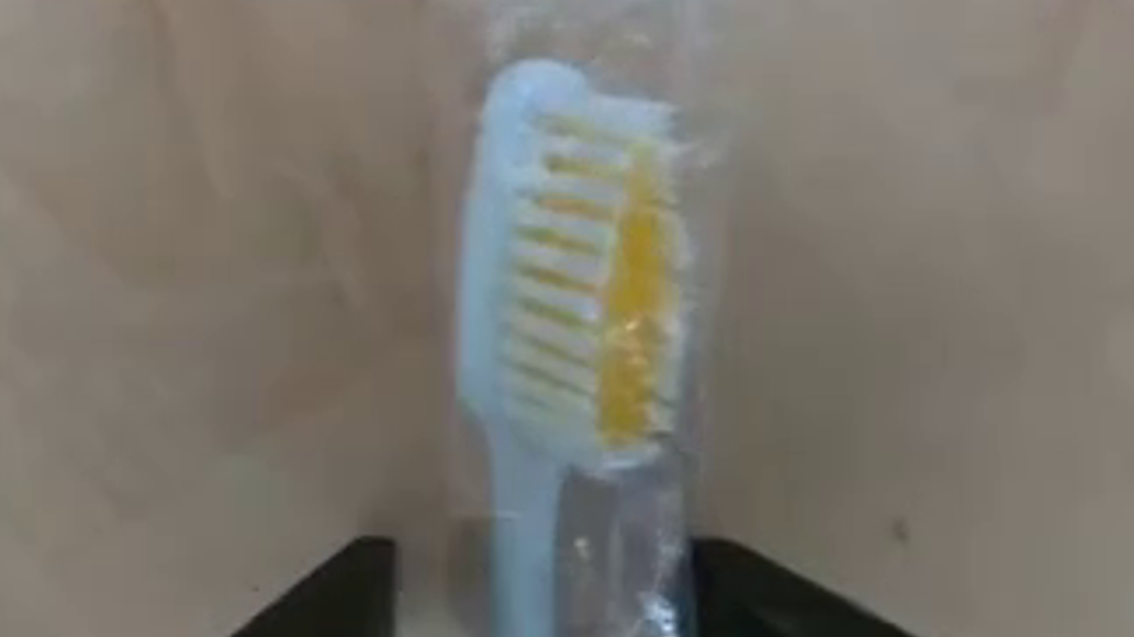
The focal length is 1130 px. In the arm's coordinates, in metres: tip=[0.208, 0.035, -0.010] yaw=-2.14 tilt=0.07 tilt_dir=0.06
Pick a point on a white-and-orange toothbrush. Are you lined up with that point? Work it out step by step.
White-and-orange toothbrush: at (575, 351)
Where the gripper would land: (541, 579)
Error right in the image ~ 0.001 m
Error up in the image ~ 0.027 m
Image right, in the arm's axes = (cos(yaw), sin(yaw)) = (cos(-2.14), sin(-2.14)) = (-0.539, -0.842)
Image up, in the arm's axes = (-sin(yaw), cos(yaw)) = (0.842, -0.539)
Move = error right * image right + error up * image up = 0.001 * (-0.539, -0.842) + 0.027 * (0.842, -0.539) = (0.022, -0.015) m
Goal = tip + move = (0.208, 0.035) + (0.022, -0.015) = (0.230, 0.020) m
Distance to move = sqrt(0.022**2 + (-0.015)**2) = 0.027 m
Lined up (within 0.02 m)? 0.027 >= 0.02, so no
